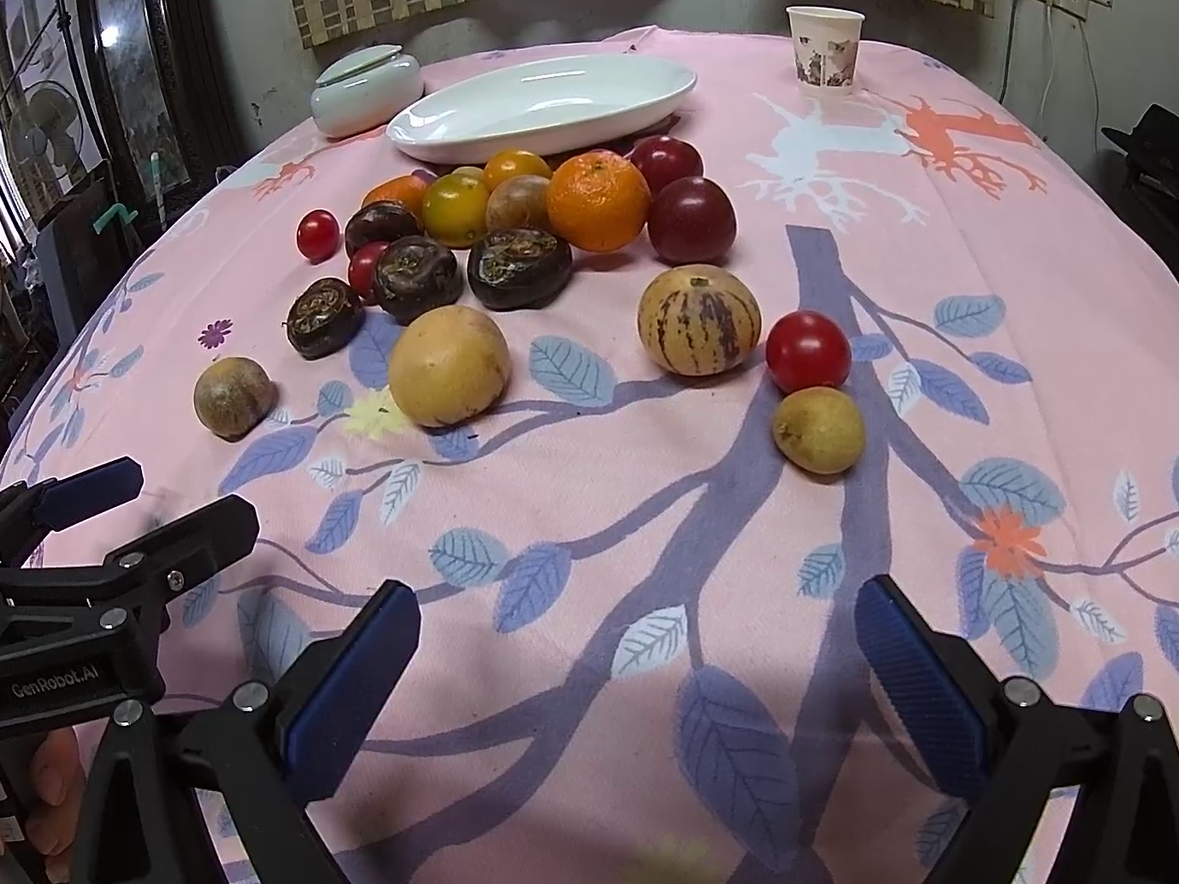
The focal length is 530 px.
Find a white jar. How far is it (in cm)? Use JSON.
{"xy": [358, 96], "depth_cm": 42.4}
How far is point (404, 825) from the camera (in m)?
0.10
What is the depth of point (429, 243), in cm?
22.5
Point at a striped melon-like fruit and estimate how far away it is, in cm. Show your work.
Pixel: (696, 315)
Opposite edges: (638, 320), (761, 320)
Span in pixels = 761 - 638 = 123 px
Real span ≈ 4.1 cm
Depth = focal length × real span / span in pixels = 530 × 4.1 / 123 = 17.7 cm
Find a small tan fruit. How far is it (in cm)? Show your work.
Pixel: (819, 427)
Opposite edges: (818, 387), (818, 474)
Span in pixels = 474 - 387 = 87 px
Real span ≈ 2.6 cm
Depth = focal length × real span / span in pixels = 530 × 2.6 / 87 = 15.8 cm
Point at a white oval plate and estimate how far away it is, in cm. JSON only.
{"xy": [562, 103], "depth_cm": 40.0}
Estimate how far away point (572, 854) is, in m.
0.10
